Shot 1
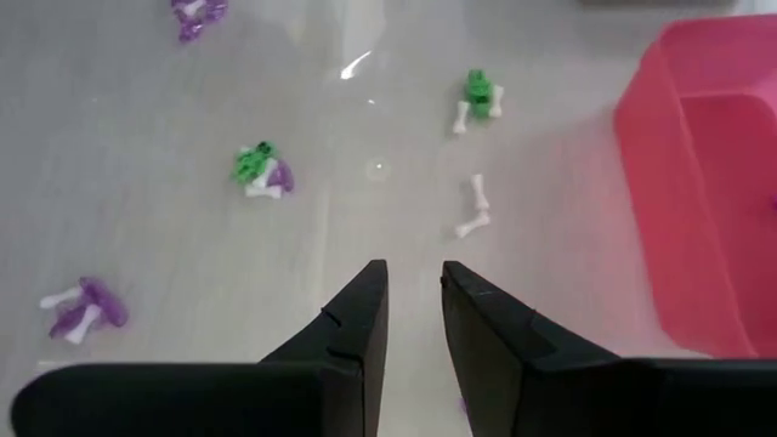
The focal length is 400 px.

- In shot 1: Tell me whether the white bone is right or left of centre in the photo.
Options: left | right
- left
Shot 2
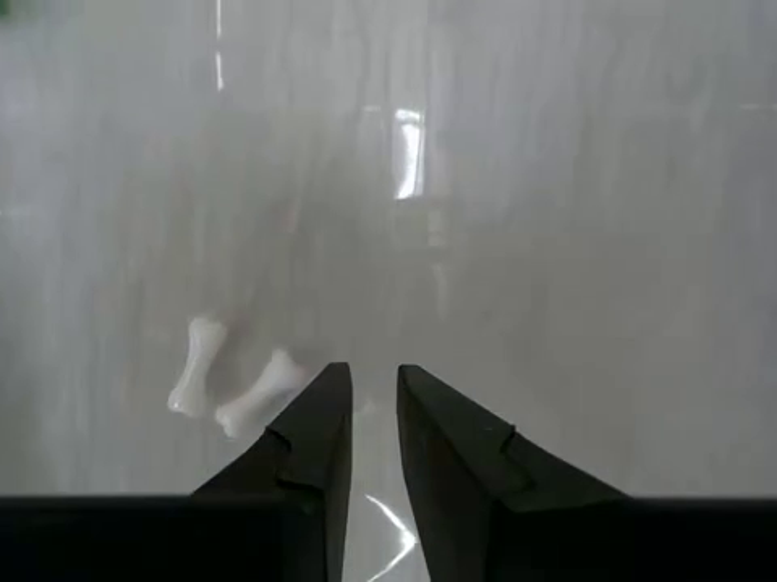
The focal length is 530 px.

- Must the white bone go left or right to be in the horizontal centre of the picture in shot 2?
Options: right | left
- right
